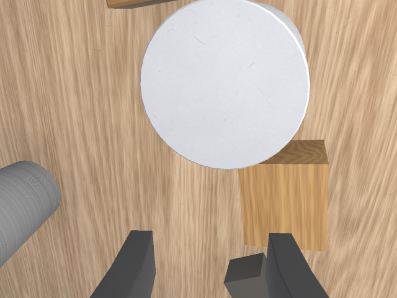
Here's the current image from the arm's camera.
Which one's nearer, the spot at pixel x=11, y=154 or the cylinder at x=225, y=82?
Answer: The cylinder at x=225, y=82.
Please tell me whether the spot at pixel x=349, y=273 or the spot at pixel x=186, y=293 is farther from the camera.
Answer: The spot at pixel x=186, y=293.
Need the closer of the spot at pixel x=150, y=128 and the block at x=287, y=196 to the camera.
Answer: The block at x=287, y=196.
